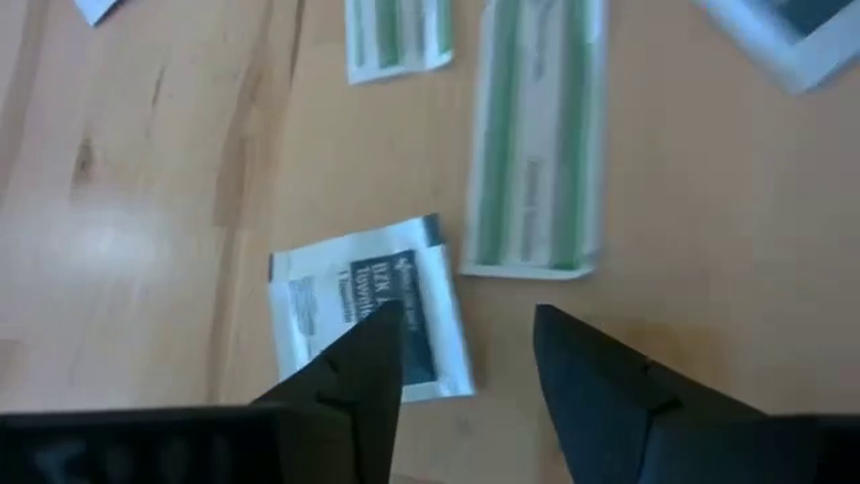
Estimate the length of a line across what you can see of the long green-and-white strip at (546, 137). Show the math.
Real size: about 3.5 cm
Edges: (475, 134), (601, 141)
Apparent size = sqrt((601 - 475)^2 + (141 - 134)^2) = 126 px
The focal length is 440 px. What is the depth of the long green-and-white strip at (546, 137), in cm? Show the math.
Distance from the camera = focal length * real size / apparent size = 440 * 3.5 / 126 = 12.2 cm
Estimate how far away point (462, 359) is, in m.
0.117
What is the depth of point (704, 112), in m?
0.112
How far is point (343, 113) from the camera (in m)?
0.137
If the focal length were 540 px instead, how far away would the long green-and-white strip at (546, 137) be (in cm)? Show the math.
Distance from the camera = focal length * real size / apparent size = 540 * 3.5 / 126 = 15.0 cm
